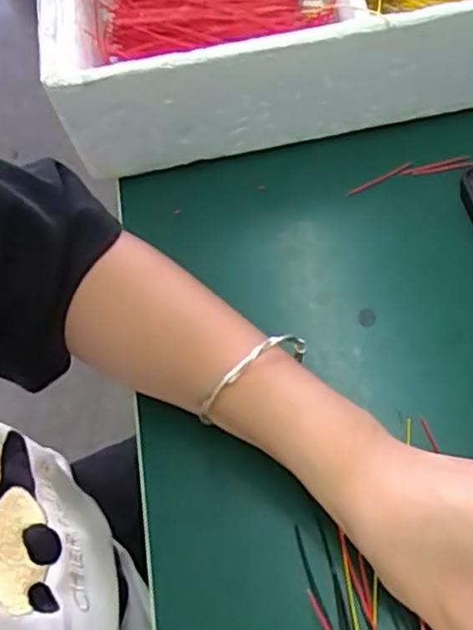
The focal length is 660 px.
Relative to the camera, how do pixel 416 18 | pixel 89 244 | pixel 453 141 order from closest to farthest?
1. pixel 89 244
2. pixel 416 18
3. pixel 453 141

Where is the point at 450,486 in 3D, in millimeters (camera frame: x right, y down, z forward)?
(84, 67, 250)

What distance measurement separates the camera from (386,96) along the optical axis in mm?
416

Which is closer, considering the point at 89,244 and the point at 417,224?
the point at 89,244

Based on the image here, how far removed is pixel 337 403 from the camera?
0.978ft

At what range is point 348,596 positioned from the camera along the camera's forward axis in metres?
0.277

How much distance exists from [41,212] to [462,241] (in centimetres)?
22.9

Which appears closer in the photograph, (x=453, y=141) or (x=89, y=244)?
(x=89, y=244)

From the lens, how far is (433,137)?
1.385 feet

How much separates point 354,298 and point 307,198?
82mm

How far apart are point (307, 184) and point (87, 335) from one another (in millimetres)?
173

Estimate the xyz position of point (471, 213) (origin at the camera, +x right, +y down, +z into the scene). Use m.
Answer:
(0.142, -0.061, 0.385)

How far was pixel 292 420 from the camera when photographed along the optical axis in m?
0.281

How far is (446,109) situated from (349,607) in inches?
12.45

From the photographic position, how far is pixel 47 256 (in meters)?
0.314

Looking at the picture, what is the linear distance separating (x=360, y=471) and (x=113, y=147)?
0.272 m

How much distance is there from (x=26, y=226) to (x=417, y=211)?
0.223 m

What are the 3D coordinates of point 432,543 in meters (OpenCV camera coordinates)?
(0.073, 0.085, 0.240)

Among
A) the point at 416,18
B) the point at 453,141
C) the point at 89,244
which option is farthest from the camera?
the point at 453,141

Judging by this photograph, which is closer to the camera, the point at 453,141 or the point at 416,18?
the point at 416,18

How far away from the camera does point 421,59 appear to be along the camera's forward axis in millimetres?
394

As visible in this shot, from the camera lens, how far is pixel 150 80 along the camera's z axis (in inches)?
15.47

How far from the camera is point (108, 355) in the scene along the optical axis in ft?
1.111
